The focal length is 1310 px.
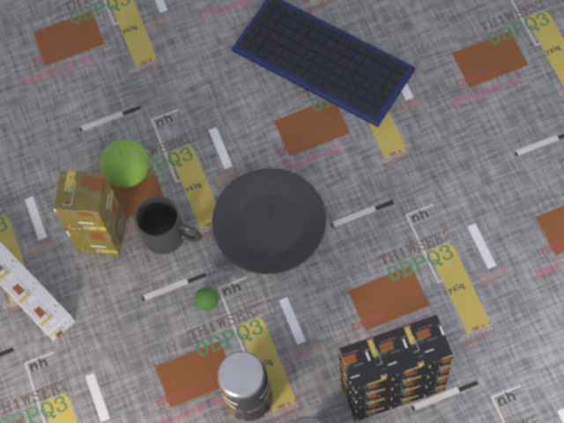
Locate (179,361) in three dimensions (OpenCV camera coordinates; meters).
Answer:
(-0.167, 0.244, 2.122)

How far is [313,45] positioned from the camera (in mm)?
2311

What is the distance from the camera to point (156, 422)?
2.086 metres

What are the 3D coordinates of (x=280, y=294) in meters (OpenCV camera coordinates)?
(-0.002, 0.137, 2.155)

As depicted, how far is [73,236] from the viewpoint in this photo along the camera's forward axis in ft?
7.006

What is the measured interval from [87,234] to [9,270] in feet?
0.499

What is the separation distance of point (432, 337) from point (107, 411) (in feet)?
1.814

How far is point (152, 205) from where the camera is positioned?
2.174 m

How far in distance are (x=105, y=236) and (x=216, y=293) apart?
0.663 ft

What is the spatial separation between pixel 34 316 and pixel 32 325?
0.139ft

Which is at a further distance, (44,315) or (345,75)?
(345,75)

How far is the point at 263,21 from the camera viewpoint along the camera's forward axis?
7.663ft

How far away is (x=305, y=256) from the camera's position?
7.067 ft

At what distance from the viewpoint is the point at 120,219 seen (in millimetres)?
2184

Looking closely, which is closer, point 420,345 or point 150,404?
point 420,345

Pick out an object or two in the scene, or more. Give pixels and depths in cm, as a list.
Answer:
- jar (245, 386): 194.4 cm
- ball (206, 298): 211.9 cm

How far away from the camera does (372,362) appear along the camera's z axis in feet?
6.202

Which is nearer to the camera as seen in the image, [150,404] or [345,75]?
[150,404]
